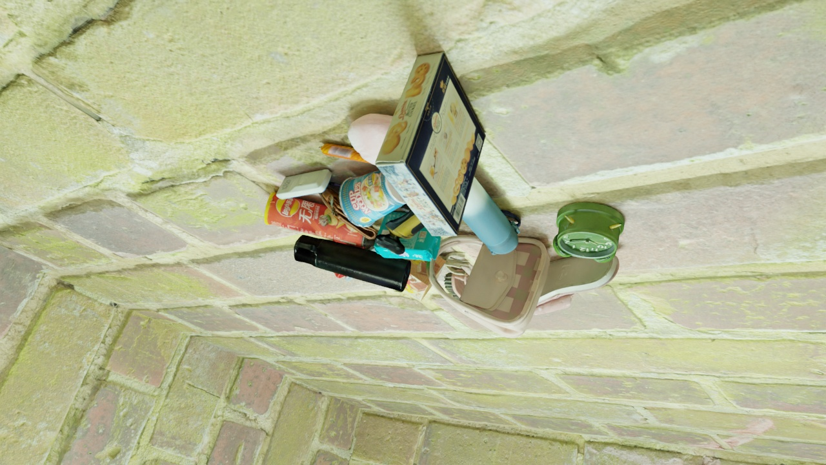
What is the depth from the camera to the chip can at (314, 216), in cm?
124.6
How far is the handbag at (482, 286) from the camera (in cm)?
117.9
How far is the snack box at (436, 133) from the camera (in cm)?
81.1
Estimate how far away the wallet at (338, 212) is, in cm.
114.1
